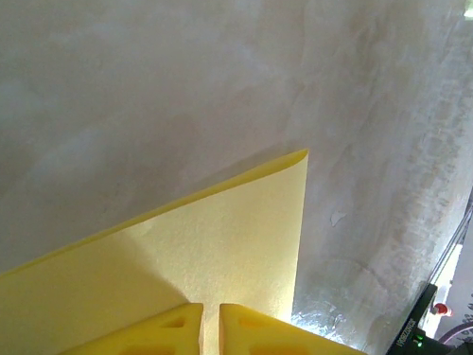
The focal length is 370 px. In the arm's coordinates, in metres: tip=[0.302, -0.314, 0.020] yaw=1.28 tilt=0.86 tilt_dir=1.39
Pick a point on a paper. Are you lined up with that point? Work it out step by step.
Paper: pixel (221, 244)
Spot straight below the gripper: (198, 313)
Error right in the image ≈ 0.008 m
Error up in the image ≈ 0.017 m
Image right, in the arm's axes = (cos(yaw), sin(yaw)) = (cos(1.28), sin(1.28)) = (0.287, 0.958)
Image up, in the arm's axes = (-sin(yaw), cos(yaw)) = (-0.958, 0.287)
Move = error right × image right + error up × image up = 0.008 × (0.287, 0.958) + 0.017 × (-0.958, 0.287) = (-0.014, 0.013) m
New position = tip + move = (0.302, -0.314) + (-0.014, 0.013) = (0.288, -0.301) m
Length of the move = √((-0.014)² + 0.013²) = 0.019 m
Lined up (within 0.02 m)? 0.019 < 0.02, so yes
